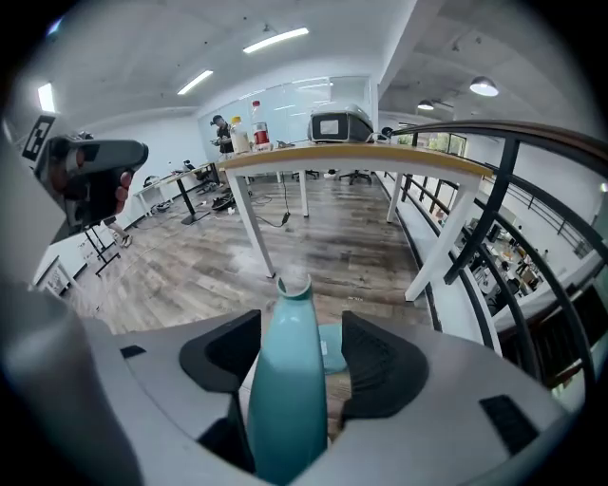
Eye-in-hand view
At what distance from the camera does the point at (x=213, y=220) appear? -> Its depth is about 1.87 m.
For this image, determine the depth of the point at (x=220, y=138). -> That's 2.25 m.
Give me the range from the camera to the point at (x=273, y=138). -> 3.29 m or so.
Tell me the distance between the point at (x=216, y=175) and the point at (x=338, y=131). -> Approximately 4.71 m.
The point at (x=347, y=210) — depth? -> Somewhere near 1.70 m.
